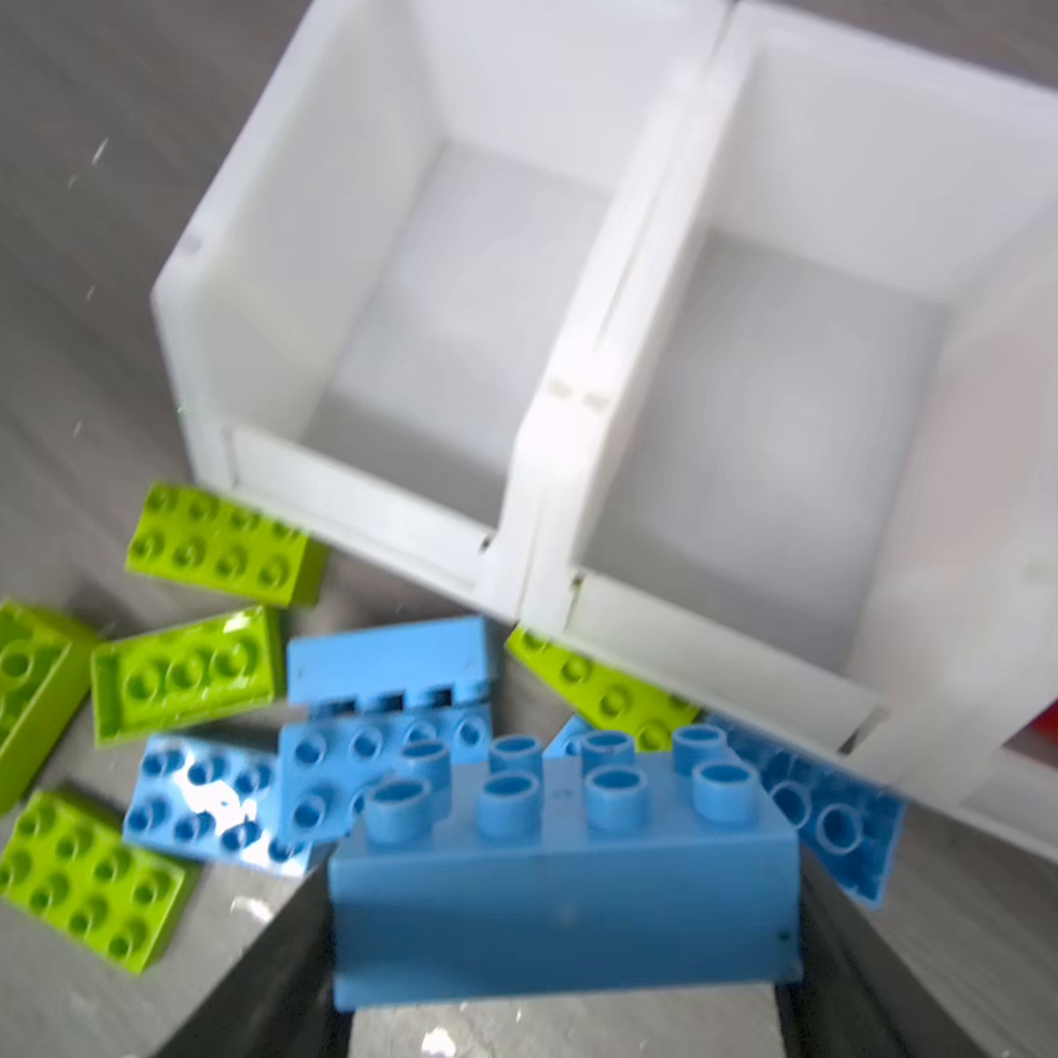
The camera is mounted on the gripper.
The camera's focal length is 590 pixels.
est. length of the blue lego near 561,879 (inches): 2.4
